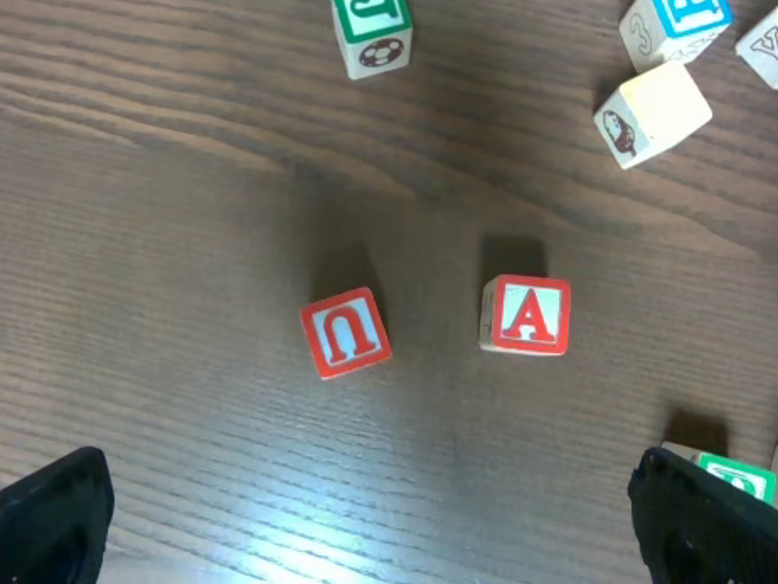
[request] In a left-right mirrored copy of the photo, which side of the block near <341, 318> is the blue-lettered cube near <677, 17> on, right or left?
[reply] Left
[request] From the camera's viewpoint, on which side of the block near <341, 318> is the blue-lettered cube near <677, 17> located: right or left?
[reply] Right
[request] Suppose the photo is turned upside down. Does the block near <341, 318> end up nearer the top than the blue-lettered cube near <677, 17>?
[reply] Yes
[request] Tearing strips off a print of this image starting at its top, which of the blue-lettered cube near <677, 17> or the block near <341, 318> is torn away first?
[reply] The blue-lettered cube
